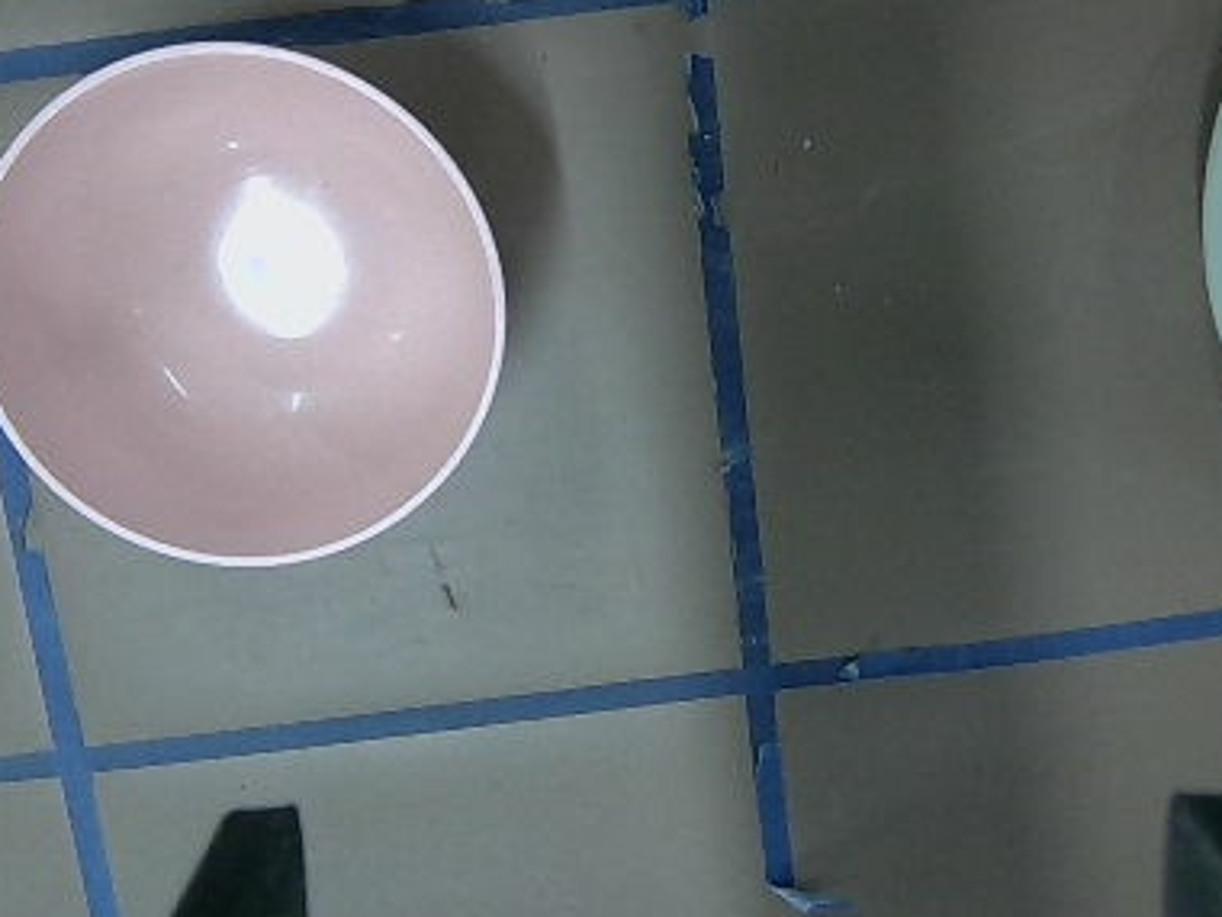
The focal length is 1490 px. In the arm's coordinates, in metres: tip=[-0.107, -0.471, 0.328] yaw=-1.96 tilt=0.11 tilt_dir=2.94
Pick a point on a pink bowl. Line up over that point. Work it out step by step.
Pink bowl: at (239, 316)
Going straight down, the gripper lands at: (627, 275)
Gap right in the image ≈ -0.124 m
Gap up in the image ≈ -0.010 m
Image right, in the arm's axes = (cos(yaw), sin(yaw)) = (cos(-1.96), sin(-1.96)) = (-0.379, -0.925)
Image up, in the arm's axes = (-sin(yaw), cos(yaw)) = (0.925, -0.379)
Move = gap right × image right + gap up × image up = -0.124 × (-0.379, -0.925) + (-0.010) × (0.925, -0.379) = (0.038, 0.118) m
New position = tip + move = (-0.107, -0.471) + (0.038, 0.118) = (-0.069, -0.353) m
Distance to move = √(0.038² + 0.118²) = 0.124 m
Lined up before the move (within 0.02 m)? 0.124 ≥ 0.02, so no
